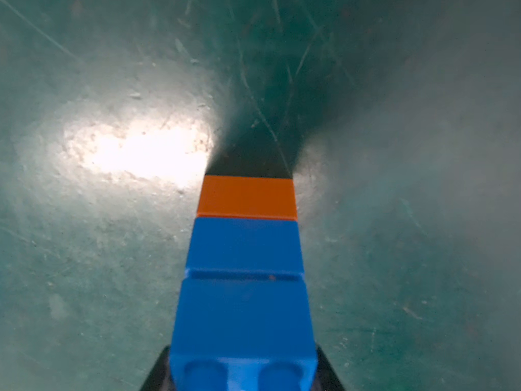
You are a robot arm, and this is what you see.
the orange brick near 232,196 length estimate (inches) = 1.2
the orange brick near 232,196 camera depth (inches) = 4.4
